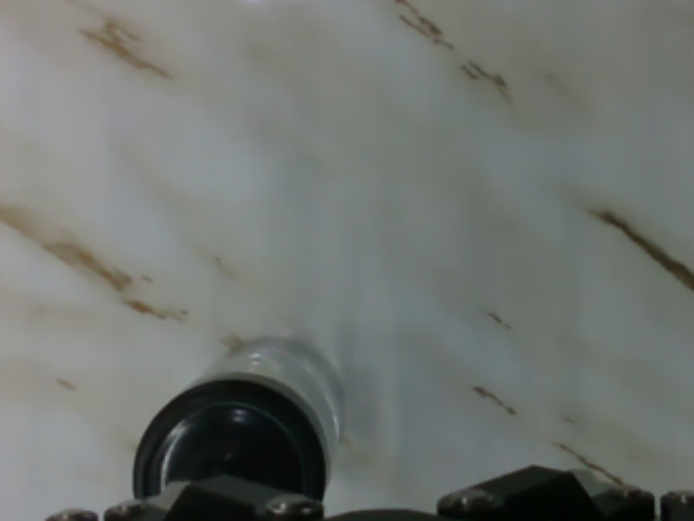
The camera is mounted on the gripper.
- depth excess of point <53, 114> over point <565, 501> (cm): 27.6
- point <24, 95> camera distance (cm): 42.7
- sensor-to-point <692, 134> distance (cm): 41.9
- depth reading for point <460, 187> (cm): 42.3
